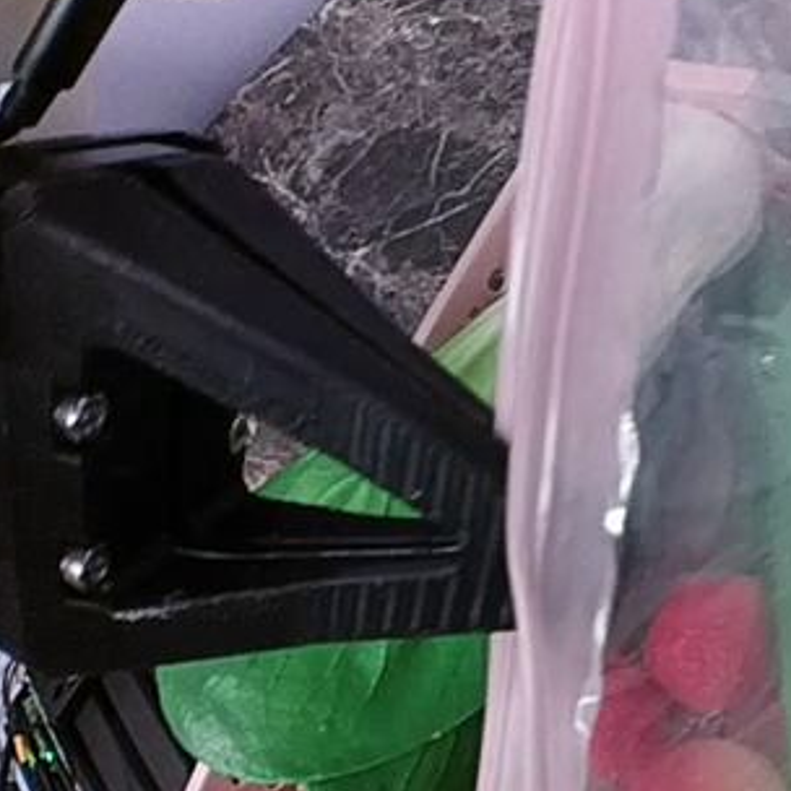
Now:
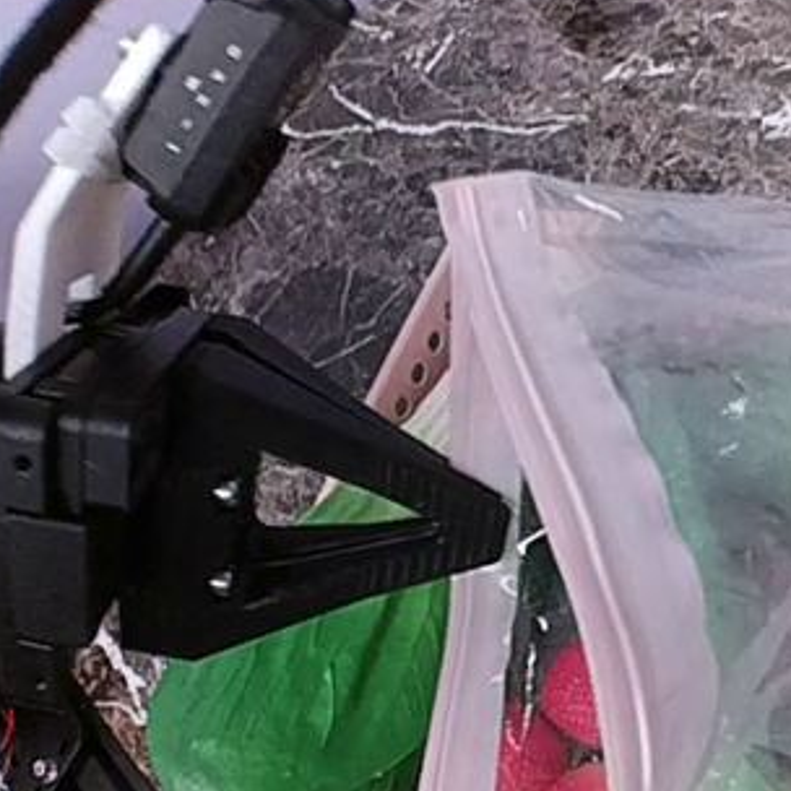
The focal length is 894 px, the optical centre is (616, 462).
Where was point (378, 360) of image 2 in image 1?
[469, 232]
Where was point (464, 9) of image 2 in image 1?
out of view
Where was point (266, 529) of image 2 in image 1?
moved
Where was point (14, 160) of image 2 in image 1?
hidden
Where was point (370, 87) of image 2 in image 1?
out of view
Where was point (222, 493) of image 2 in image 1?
moved
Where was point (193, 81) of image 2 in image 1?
out of view
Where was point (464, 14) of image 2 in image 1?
out of view
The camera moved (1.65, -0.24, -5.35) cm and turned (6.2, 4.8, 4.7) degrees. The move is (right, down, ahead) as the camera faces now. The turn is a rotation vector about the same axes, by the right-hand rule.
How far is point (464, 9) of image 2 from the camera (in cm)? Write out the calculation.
Same point in image 1: out of view, so can't triangulate
Depth ≈ 58.1 cm
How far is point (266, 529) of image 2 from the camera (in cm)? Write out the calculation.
Same point in image 1: it moved, so can't triangulate
Depth ≈ 19.6 cm
